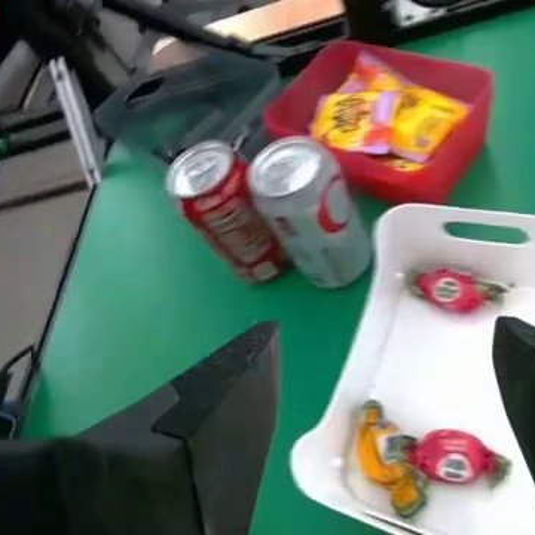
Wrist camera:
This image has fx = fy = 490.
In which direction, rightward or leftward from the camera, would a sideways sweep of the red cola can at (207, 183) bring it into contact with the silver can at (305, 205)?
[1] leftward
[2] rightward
2
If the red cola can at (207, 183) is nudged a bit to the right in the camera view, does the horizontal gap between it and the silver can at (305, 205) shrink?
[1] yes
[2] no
1
